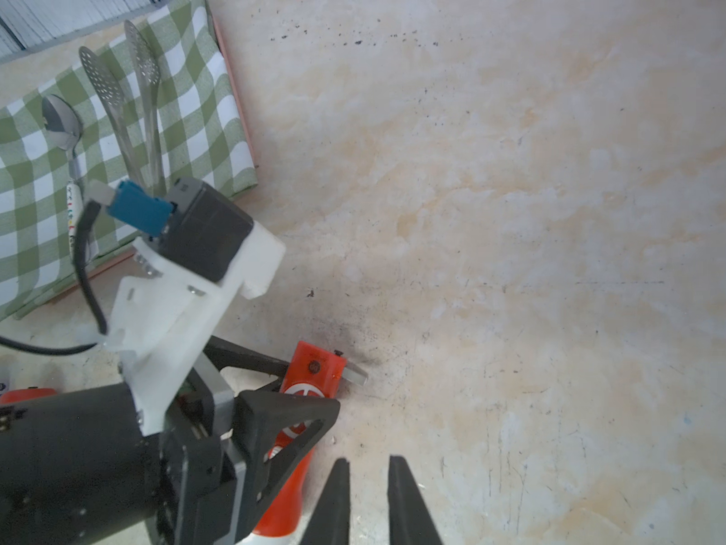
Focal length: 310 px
the surface at 641,481 camera range: 15.8 centimeters
the surface at 702,500 observed depth: 14.9 centimeters
the surface at 384,442 / the surface at 702,500 distance: 17.3 centimeters
